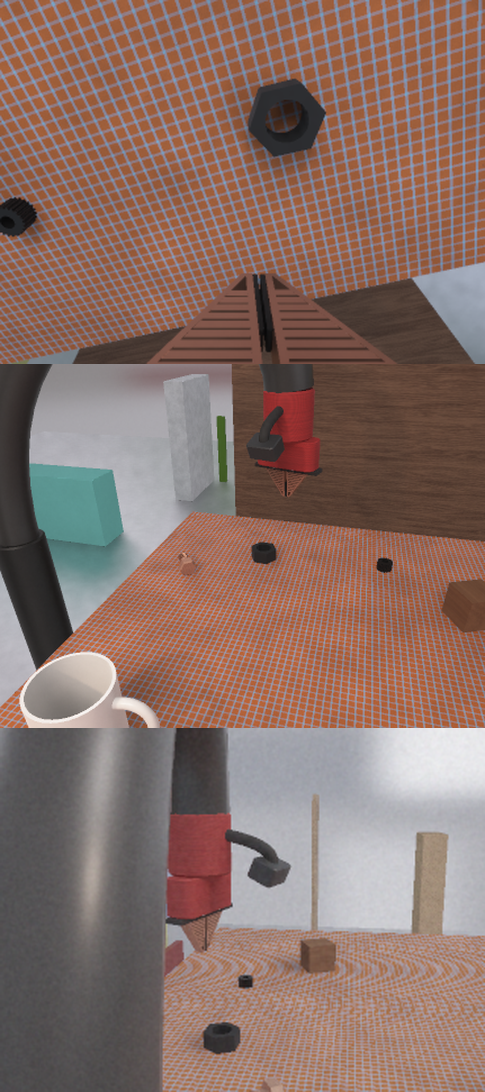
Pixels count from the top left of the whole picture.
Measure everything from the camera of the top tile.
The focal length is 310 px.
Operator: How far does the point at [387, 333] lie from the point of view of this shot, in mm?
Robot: That's 592 mm.
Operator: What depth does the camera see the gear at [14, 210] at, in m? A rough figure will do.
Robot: 0.21 m, roughly.
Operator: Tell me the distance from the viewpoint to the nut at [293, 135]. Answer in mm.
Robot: The nut at [293, 135] sits about 190 mm away.
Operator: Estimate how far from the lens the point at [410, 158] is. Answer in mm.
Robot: I'd say 212 mm.
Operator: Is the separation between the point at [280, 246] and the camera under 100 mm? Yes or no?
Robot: no
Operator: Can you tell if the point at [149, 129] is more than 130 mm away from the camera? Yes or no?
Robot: yes
